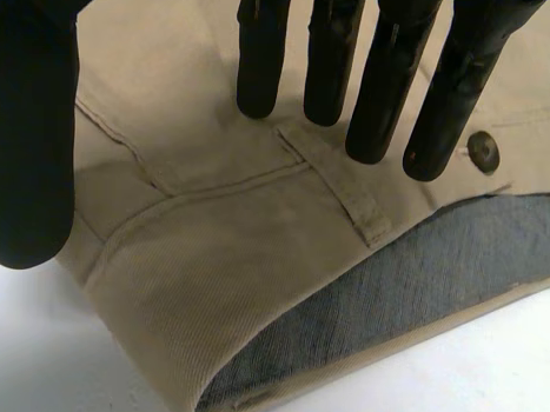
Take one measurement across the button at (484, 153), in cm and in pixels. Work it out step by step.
Real size: about 1.8 cm
Edges: (474, 133), (493, 172)
Size in pixels = sqrt((493 - 474)^2 + (172 - 133)^2) = 43 px
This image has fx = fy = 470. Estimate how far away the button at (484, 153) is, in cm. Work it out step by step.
Depth = focal length * real size / size in pixels = 470 * 1.8 / 43 = 19.7 cm
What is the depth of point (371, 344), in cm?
13.7
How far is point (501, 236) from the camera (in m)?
0.179
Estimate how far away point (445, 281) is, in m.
0.159
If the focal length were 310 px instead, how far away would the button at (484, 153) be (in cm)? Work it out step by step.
Depth = focal length * real size / size in pixels = 310 * 1.8 / 43 = 13.0 cm
